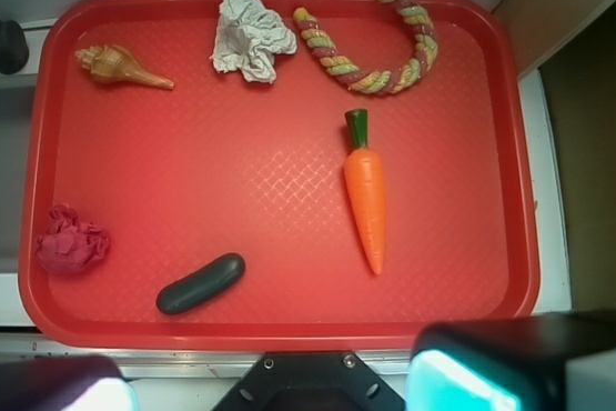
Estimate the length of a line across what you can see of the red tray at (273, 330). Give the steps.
Actual span: about 42.0 cm
Opposite edges: (27, 167), (529, 176)
Span in the image = sqrt((529 - 27)^2 + (176 - 167)^2) = 502 px
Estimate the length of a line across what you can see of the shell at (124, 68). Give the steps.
Actual span: about 2.6 cm
Opposite edges: (123, 81), (126, 50)
Span in the image = sqrt((126 - 123)^2 + (81 - 50)^2) = 31 px
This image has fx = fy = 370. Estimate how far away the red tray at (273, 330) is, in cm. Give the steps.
Depth = focal length * actual span / span in the image = 370 * 42.0 / 502 = 31.0 cm
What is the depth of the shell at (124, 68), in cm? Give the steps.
Depth = focal length * actual span / span in the image = 370 * 2.6 / 31 = 31.0 cm
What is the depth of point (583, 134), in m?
0.288
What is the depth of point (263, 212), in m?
0.304
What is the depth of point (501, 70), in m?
0.312
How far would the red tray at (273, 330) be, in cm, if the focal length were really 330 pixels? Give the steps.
Depth = focal length * actual span / span in the image = 330 * 42.0 / 502 = 27.6 cm
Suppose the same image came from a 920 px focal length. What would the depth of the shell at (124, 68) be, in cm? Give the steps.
Depth = focal length * actual span / span in the image = 920 * 2.6 / 31 = 77.2 cm
